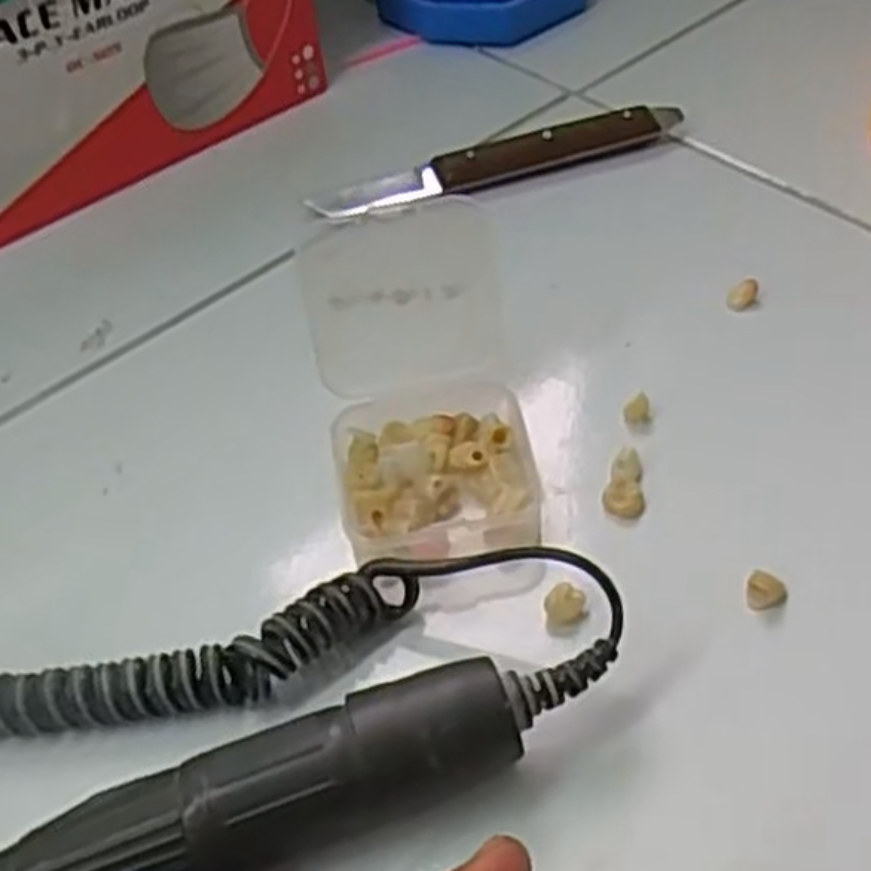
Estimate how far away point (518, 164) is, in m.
0.425
